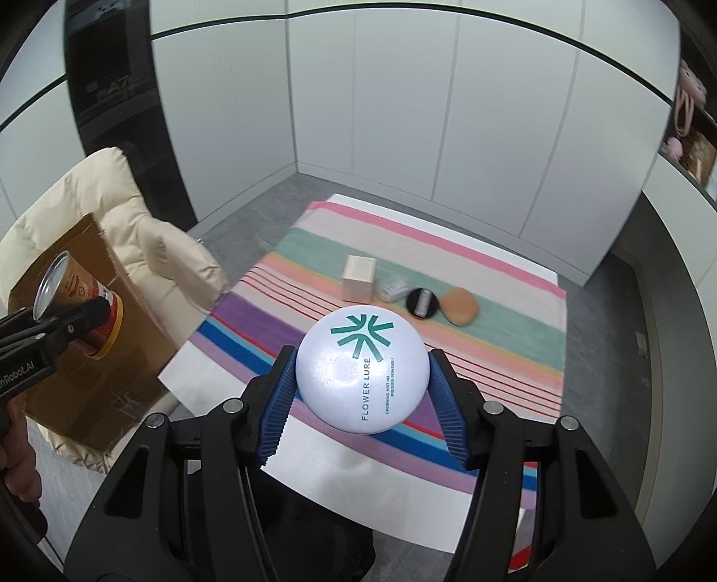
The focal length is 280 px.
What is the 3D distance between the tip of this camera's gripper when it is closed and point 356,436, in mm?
225

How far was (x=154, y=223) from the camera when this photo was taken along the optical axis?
0.466 metres

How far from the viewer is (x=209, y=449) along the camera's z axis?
53 mm

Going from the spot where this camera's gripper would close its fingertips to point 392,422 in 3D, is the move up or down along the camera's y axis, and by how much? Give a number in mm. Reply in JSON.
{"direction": "down", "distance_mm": 17}

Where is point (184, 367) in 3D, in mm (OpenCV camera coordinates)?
(-262, 128, 340)

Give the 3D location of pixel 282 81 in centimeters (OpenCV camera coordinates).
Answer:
(-42.1, -110.3, 118.1)

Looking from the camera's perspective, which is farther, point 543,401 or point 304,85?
point 304,85

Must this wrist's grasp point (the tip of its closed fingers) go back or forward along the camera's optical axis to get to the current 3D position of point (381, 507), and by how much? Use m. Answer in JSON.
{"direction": "forward", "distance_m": 0.107}

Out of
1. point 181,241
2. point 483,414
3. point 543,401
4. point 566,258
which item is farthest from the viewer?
point 566,258

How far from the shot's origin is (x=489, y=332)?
1.297ft

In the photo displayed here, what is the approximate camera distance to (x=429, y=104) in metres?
0.975

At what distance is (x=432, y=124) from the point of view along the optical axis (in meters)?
1.034

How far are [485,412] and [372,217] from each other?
1.760ft

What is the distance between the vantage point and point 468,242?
536 millimetres

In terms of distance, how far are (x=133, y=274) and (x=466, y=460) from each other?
28.82 inches

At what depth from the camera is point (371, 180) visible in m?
1.425

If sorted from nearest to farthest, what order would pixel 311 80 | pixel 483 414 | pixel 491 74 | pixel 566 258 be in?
pixel 483 414
pixel 491 74
pixel 566 258
pixel 311 80

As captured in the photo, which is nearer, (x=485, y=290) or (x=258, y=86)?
(x=485, y=290)

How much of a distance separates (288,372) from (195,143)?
130.6cm

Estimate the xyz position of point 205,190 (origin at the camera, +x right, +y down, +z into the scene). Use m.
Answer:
(-0.756, -0.452, 1.150)

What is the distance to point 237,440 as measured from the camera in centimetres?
6.2

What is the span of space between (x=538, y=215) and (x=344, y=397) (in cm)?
126.7

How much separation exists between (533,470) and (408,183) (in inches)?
51.34

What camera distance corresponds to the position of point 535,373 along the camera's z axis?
1.128 ft

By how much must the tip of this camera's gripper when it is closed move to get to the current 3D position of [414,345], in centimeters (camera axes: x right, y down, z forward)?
(2.1, -1.0, -1.9)

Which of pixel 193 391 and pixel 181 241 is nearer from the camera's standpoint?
pixel 193 391

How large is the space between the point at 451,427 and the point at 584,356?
3.922 ft
